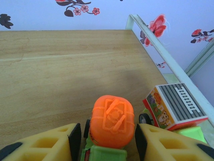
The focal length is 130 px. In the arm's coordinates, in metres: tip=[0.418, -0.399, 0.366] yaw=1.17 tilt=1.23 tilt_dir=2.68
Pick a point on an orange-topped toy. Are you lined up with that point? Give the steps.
Orange-topped toy: pixel (112, 121)
Going straight down, the gripper lands at: (108, 121)
Gap right in the image ≈ -0.002 m
Gap up in the image ≈ -0.010 m
Image right, in the arm's axes = (cos(yaw), sin(yaw)) = (cos(1.17), sin(1.17)) = (0.390, 0.921)
Image up, in the arm's axes = (-sin(yaw), cos(yaw)) = (-0.921, 0.390)
Move = gap right × image right + gap up × image up = -0.002 × (0.390, 0.921) + (-0.010) × (-0.921, 0.390) = (0.008, -0.006) m
Target = tip + move = (0.418, -0.399) + (0.008, -0.006) = (0.426, -0.405) m
Distance to move = √(0.008² + (-0.006)²) = 0.010 m
Lined up (within 0.02 m)? 0.010 < 0.02, so yes
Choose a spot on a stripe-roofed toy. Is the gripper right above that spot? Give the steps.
Stripe-roofed toy: pixel (173, 105)
Going straight down, the gripper lands at: (108, 121)
Gap right in the image ≈ 0.039 m
Gap up in the image ≈ 0.003 m
Image right, in the arm's axes = (cos(yaw), sin(yaw)) = (cos(1.17), sin(1.17)) = (0.390, 0.921)
Image up, in the arm's axes = (-sin(yaw), cos(yaw)) = (-0.921, 0.390)
Move = gap right × image right + gap up × image up = 0.039 × (0.390, 0.921) + 0.003 × (-0.921, 0.390) = (0.012, 0.037) m
Target = tip + move = (0.418, -0.399) + (0.012, 0.037) = (0.430, -0.362) m
Distance to move = √(0.012² + 0.037²) = 0.039 m
Lined up (within 0.02 m)? 0.039 ≥ 0.02, so no
